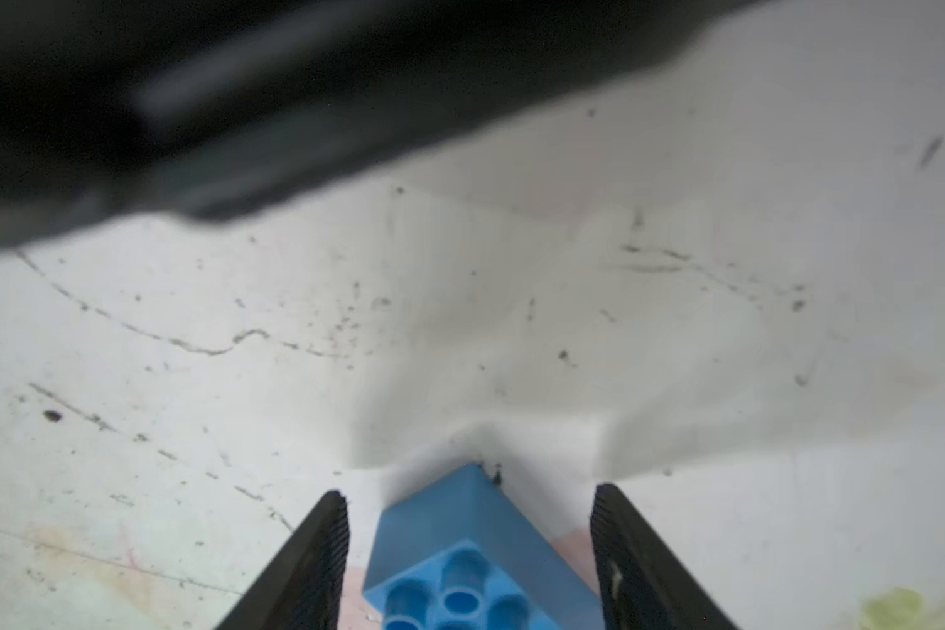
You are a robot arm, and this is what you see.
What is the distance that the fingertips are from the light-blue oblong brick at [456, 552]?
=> I'd put it at 0.8 cm.
